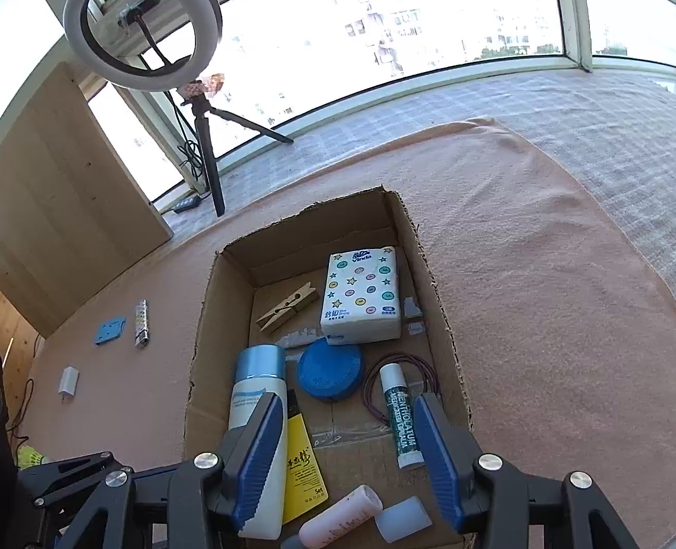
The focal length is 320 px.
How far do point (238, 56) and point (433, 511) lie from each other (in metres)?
0.684

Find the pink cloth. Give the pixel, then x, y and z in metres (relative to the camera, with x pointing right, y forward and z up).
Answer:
(576, 321), at (0.176, 0.186, -0.028)

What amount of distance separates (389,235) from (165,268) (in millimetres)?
350

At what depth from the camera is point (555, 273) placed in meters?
0.215

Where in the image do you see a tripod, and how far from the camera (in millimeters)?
[208,167], 444 millimeters

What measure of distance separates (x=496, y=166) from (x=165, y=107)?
53.3cm

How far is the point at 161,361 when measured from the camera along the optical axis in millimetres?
320

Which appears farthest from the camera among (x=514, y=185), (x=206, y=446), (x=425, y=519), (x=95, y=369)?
(x=95, y=369)

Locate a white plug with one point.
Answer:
[69,381]

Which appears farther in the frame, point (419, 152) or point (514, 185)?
point (419, 152)

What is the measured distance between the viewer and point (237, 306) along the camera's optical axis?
0.282 metres

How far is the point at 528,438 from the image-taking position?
0.503ft

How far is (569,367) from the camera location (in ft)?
0.553

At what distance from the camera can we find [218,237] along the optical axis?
1.393 ft

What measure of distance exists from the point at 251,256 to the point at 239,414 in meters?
0.147

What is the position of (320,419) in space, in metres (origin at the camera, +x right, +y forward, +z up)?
(-0.013, 0.208, -0.102)

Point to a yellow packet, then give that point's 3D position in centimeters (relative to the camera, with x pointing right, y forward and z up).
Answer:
(302,454), at (-2.5, 19.1, -12.1)

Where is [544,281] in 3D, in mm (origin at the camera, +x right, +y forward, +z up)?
(163, 215, -1)

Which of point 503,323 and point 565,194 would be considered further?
point 565,194

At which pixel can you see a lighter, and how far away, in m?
(140, 323), 0.366 m

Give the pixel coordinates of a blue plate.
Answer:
(111, 331)

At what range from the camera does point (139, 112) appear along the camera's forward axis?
419 millimetres

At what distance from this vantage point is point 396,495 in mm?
156
